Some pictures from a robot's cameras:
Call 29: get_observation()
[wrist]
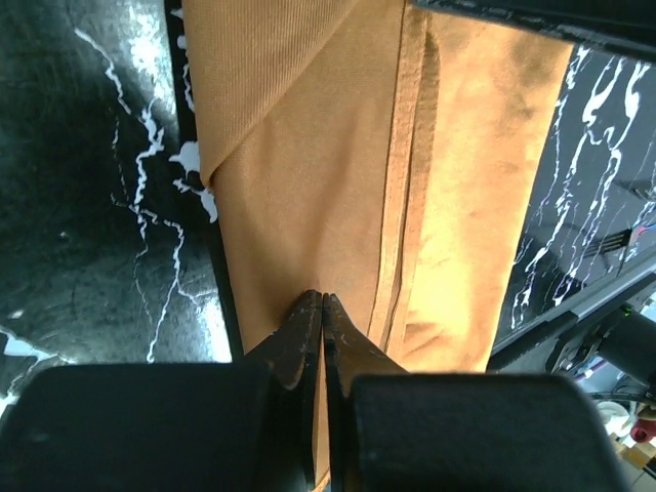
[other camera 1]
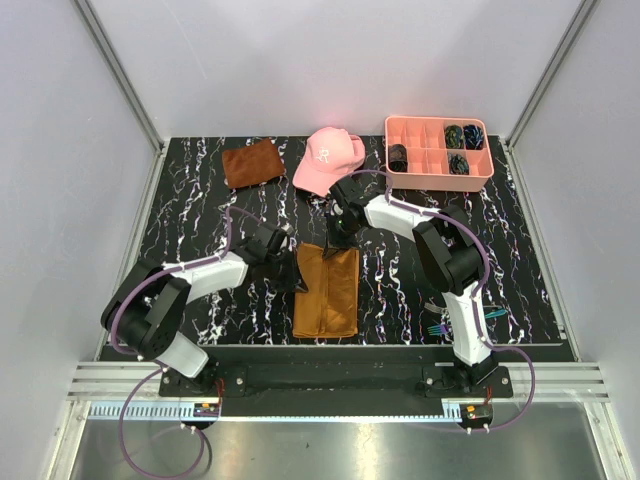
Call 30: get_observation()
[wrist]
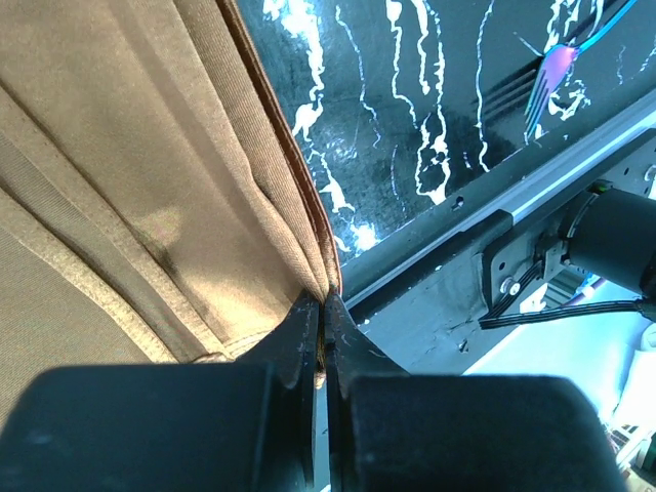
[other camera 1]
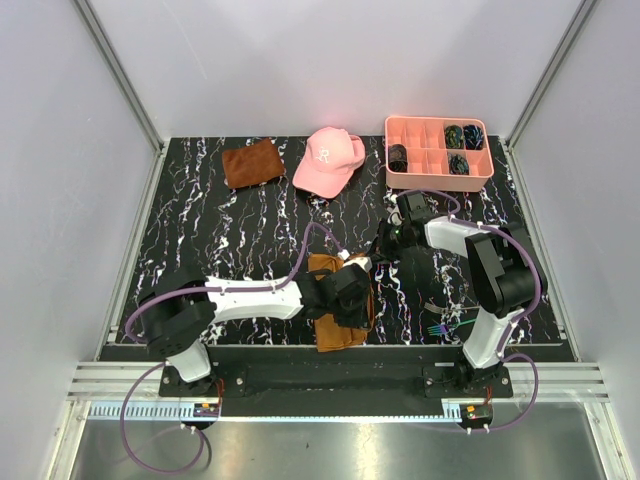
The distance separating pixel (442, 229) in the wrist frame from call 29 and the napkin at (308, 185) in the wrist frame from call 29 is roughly 3 in.
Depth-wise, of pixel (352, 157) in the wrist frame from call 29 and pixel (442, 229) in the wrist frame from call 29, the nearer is pixel (352, 157) in the wrist frame from call 29.
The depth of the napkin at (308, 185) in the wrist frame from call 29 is 5 in.
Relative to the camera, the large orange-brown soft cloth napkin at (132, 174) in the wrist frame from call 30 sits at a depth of 6 in.
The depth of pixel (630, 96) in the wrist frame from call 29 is 9 in.
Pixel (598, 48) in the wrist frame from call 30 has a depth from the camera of 10 in.
